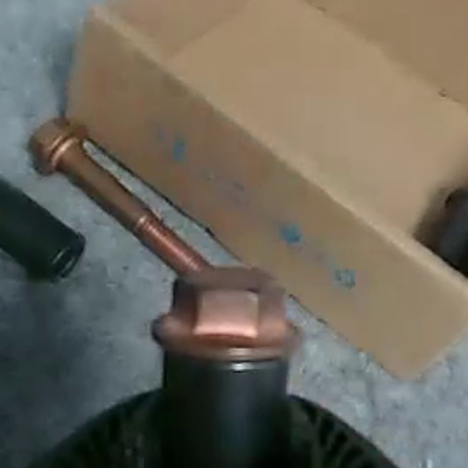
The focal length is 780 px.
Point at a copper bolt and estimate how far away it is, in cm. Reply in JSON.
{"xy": [58, 146], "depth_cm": 25.5}
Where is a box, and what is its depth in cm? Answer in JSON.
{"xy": [311, 77], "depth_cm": 33.2}
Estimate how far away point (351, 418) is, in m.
0.246
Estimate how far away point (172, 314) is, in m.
0.107
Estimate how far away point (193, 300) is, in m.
0.105
